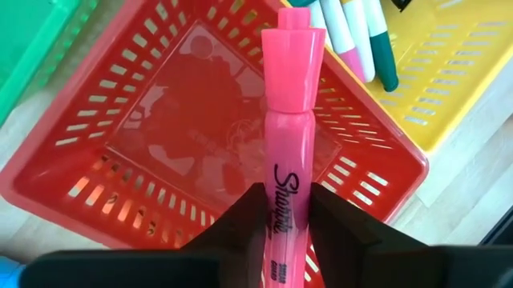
Tell me if the tool tip is pointed at the yellow basket at (457, 73) with no more than 2 inches of miss.
A) Yes
B) No
B) No
Is 2 inches more than the distance from the fingertips to the red basket at (105, 171)?
A) Yes
B) No
B) No
How much reach is still needed along the approach axis to get level with the yellow basket at (457, 73)?
A) 2.3 inches
B) 1.1 inches
C) 0.5 inches
A) 2.3 inches
